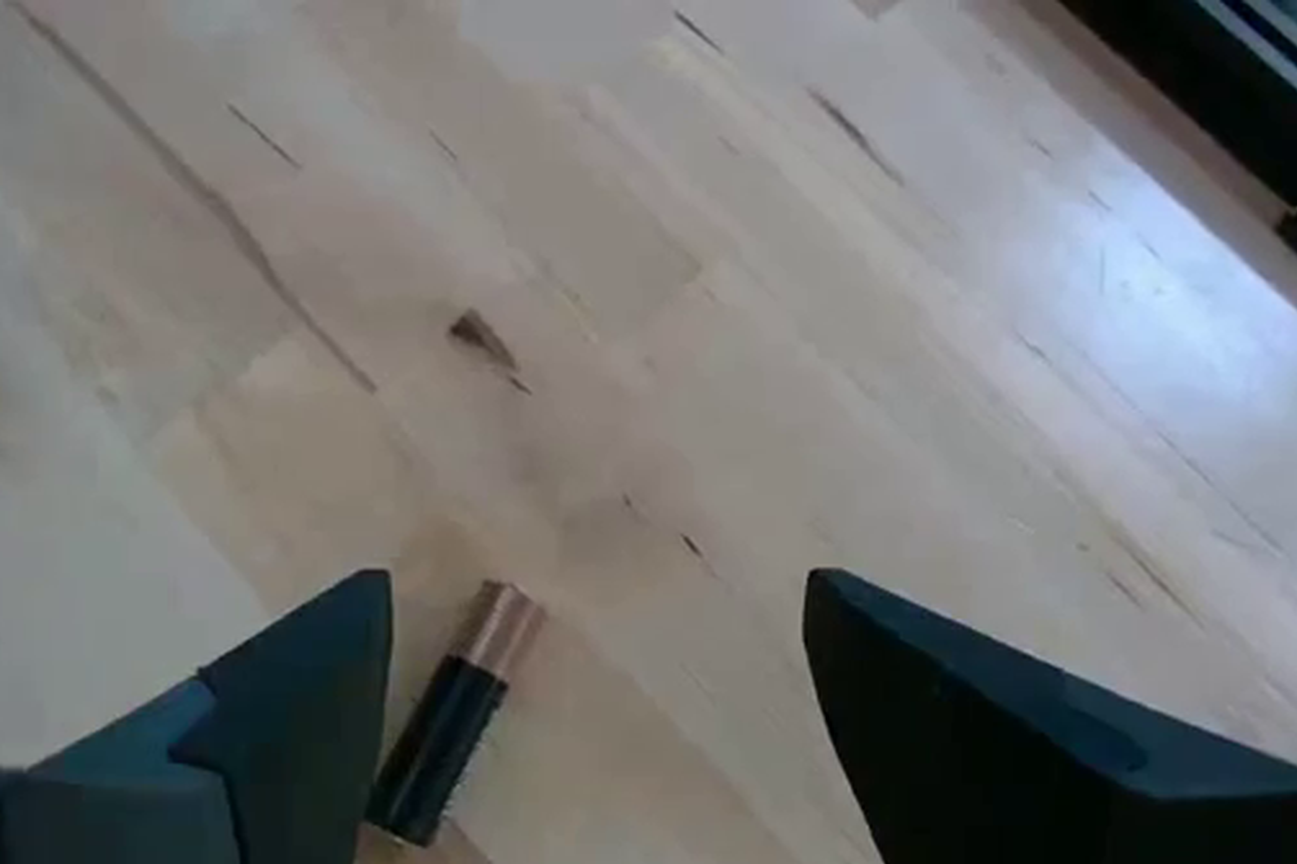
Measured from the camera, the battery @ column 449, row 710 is 0.156 metres away.
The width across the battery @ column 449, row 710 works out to 0.013 metres.
